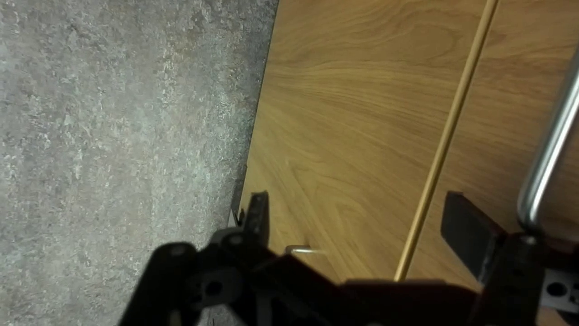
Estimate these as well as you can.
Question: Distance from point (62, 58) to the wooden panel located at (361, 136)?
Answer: 28.6 inches

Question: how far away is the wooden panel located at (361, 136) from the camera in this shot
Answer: 11.3 inches

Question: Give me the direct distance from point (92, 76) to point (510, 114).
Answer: 31.9 inches

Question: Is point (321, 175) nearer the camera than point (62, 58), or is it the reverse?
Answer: point (321, 175)

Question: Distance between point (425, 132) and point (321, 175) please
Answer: 6.1 inches

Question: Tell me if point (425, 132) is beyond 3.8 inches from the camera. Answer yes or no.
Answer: yes

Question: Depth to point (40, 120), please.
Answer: 29.0 inches

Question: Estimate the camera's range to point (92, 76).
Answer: 29.0 inches

